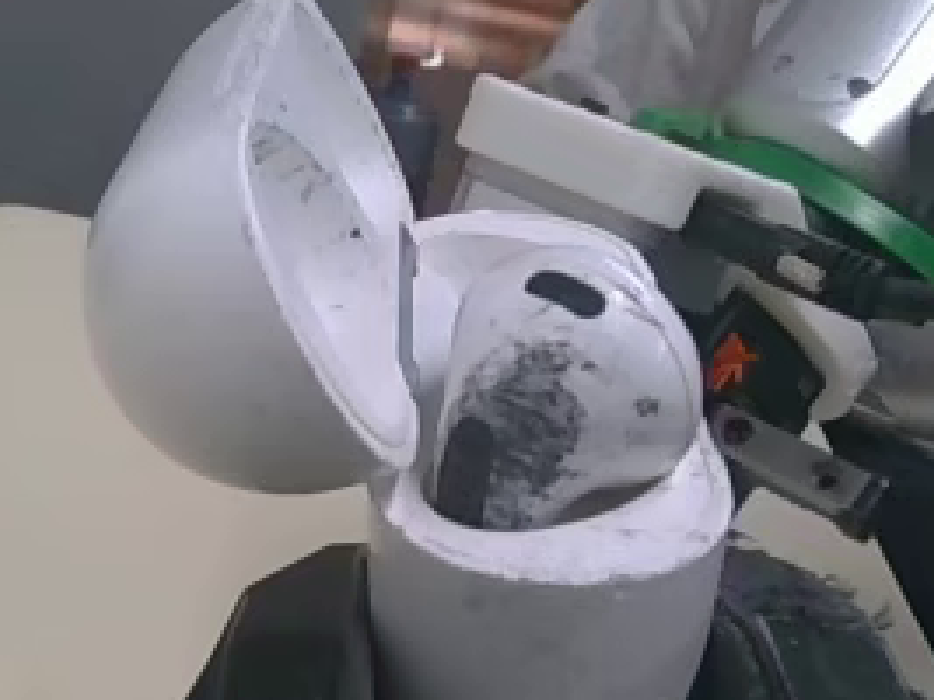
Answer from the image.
Operator: Does the lid sit sideways between the white earbud located at <571, 383> and the image's left edge?
Robot: yes
Operator: Does moving the lid to the image centre require decreasing its x-coordinate?
Robot: no
